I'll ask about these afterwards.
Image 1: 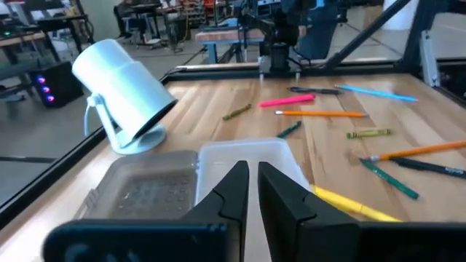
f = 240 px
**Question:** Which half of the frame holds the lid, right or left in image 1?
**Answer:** Left.

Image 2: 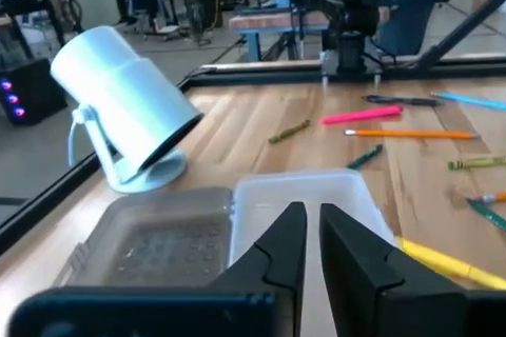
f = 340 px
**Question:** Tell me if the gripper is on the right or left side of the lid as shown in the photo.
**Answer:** Right.

